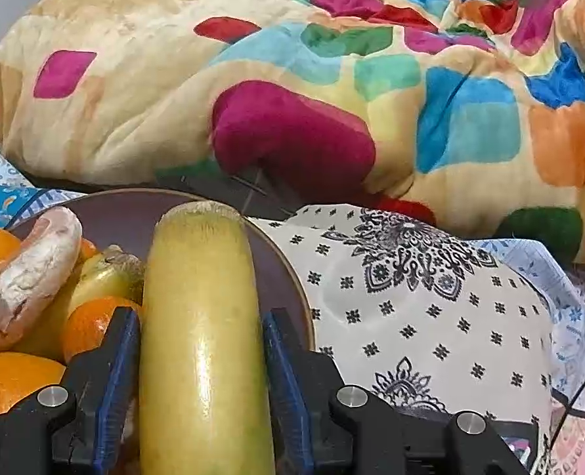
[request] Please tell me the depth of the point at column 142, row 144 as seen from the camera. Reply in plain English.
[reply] Its depth is about 379 mm.
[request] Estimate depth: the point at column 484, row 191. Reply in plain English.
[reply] Estimated at 357 mm.
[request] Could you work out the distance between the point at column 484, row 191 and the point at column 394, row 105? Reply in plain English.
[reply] The distance is about 122 mm.
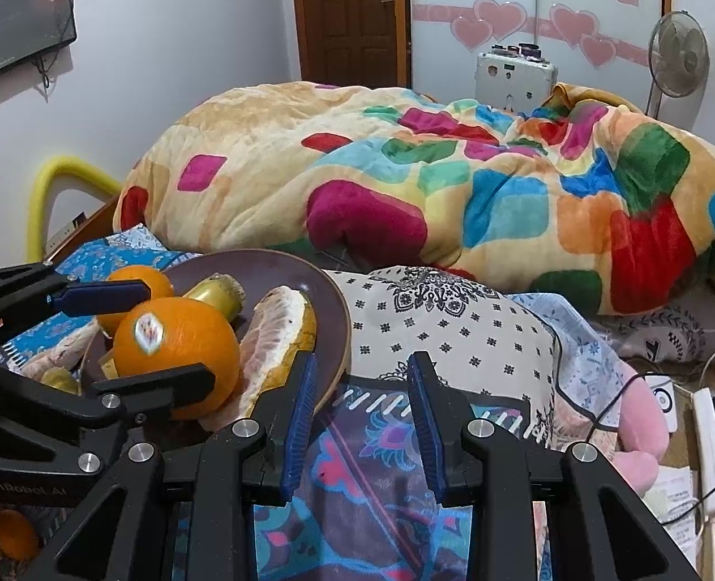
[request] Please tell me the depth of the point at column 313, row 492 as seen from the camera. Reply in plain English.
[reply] Its depth is about 154 mm.
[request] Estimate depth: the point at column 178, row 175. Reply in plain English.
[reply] Estimated at 574 mm.
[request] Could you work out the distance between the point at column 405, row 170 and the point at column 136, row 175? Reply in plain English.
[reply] The distance is about 580 mm.
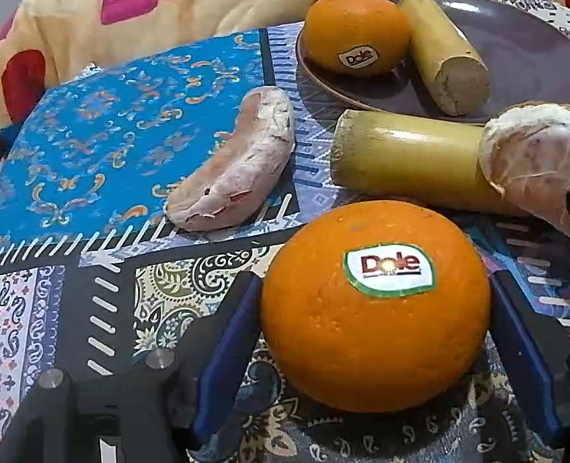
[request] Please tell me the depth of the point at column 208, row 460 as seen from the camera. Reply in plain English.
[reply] Its depth is about 119 mm.
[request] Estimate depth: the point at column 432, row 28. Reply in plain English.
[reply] Estimated at 195 mm.
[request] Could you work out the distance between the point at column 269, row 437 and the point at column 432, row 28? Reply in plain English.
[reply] The distance is about 215 mm.
